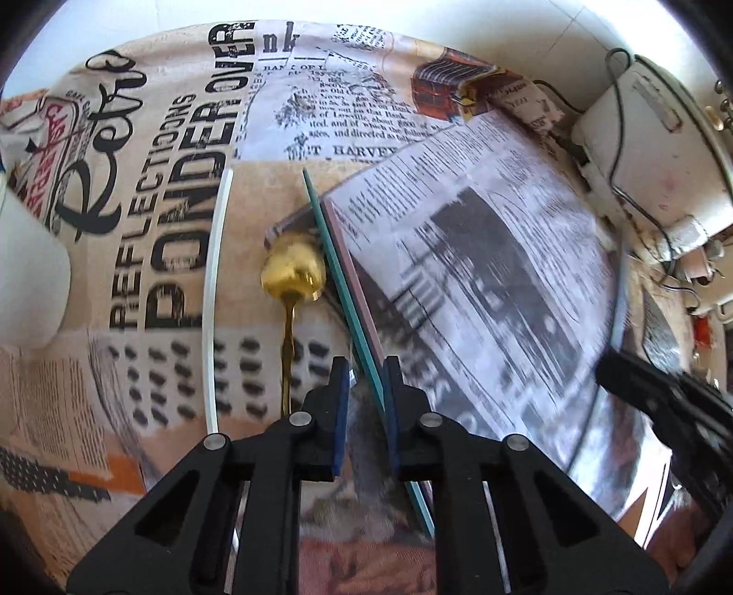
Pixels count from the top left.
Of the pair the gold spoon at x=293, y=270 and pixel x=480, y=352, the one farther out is pixel x=480, y=352.
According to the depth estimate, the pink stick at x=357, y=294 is 14.9 cm from the camera.
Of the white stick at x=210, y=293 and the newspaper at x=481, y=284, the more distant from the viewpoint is the newspaper.
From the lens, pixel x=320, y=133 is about 18.0 cm away.
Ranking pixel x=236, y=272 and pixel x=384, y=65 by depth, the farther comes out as pixel x=384, y=65.
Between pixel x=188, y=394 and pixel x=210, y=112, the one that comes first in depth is pixel x=188, y=394.
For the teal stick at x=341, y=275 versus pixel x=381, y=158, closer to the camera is the teal stick at x=341, y=275.
